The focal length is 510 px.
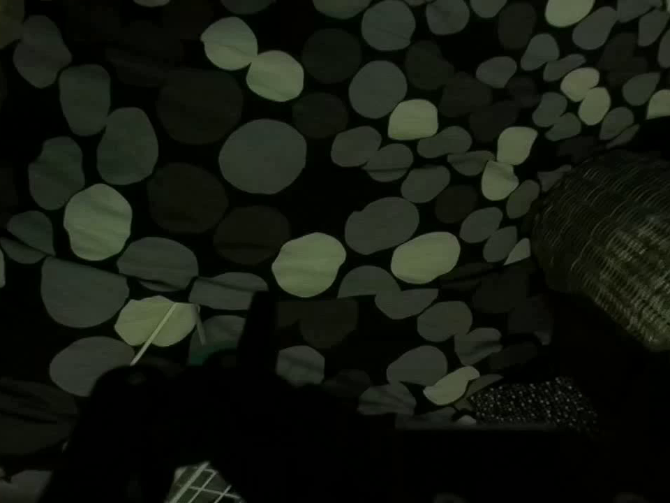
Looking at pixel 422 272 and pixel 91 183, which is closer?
pixel 91 183

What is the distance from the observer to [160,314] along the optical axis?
0.58 meters

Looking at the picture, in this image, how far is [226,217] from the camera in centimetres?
53.5

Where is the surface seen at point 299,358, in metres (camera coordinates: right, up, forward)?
(-0.046, -0.139, 0.659)

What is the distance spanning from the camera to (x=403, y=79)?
1.669 ft

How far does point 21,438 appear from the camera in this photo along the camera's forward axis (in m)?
0.61

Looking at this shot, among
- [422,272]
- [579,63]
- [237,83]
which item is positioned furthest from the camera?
[422,272]

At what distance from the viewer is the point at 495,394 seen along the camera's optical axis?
31.80 inches

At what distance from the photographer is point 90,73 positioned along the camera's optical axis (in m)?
0.53

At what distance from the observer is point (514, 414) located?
2.617ft

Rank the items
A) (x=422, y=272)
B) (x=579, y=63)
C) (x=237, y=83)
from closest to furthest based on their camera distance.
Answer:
1. (x=237, y=83)
2. (x=579, y=63)
3. (x=422, y=272)

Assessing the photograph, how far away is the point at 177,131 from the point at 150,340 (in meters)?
0.25

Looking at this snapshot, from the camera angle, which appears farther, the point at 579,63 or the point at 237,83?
the point at 579,63

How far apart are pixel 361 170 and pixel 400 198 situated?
0.06 m

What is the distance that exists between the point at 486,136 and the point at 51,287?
1.645 ft

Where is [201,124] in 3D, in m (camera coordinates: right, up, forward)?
(-0.131, 0.125, 0.497)

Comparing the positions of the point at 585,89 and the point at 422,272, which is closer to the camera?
the point at 585,89

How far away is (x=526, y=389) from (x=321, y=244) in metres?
0.43

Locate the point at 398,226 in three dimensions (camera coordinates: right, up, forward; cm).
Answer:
(7.4, 2.9, 60.1)

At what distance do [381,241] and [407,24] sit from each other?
0.24m

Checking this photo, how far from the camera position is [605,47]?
0.55 metres

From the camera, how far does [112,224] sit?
20.96 inches

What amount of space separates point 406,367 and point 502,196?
10.91 inches
